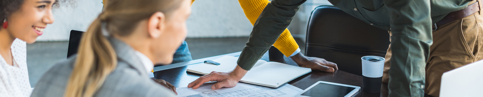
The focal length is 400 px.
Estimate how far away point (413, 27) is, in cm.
86.2
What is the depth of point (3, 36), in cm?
85.5
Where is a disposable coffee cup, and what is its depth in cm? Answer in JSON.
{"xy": [372, 73], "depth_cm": 111.7}
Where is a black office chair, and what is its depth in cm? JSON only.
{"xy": [343, 39], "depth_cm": 173.7}
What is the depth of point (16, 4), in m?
0.831
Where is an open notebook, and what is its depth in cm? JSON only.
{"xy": [256, 73], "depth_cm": 134.6}
